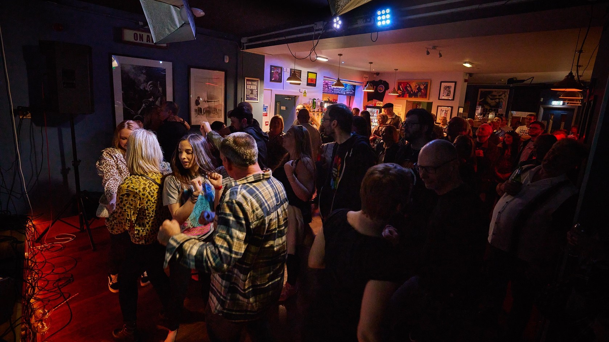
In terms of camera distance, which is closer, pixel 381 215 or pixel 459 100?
pixel 381 215

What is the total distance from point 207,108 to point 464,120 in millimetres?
4457

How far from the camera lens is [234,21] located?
15.4 feet

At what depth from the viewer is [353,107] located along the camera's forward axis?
12.1m

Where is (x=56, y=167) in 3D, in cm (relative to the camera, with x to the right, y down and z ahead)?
(-350, -5, 406)

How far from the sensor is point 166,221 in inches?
50.7

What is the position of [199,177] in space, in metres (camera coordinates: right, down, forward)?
(-0.73, 0.04, 2.02)

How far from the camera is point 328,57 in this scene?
8.26m

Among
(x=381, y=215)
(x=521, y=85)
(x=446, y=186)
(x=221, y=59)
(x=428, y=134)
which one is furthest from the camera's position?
(x=521, y=85)

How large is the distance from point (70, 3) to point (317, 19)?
336 centimetres

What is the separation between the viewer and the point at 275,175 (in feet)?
8.43

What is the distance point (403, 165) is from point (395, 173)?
1.42 meters

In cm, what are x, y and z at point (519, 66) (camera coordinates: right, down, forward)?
(593, -289, 793)

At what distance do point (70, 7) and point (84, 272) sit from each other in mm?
3436

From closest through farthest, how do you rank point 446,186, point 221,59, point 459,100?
1. point 446,186
2. point 221,59
3. point 459,100

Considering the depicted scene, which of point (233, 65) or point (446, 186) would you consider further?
point (233, 65)

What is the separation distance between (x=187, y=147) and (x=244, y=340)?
61.0 inches

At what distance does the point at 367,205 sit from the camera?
1.22 m

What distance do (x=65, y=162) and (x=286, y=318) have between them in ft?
12.8

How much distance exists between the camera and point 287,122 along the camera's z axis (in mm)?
9227

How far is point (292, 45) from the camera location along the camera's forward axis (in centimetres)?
542

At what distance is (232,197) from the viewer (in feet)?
4.44

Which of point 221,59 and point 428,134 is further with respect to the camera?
point 221,59
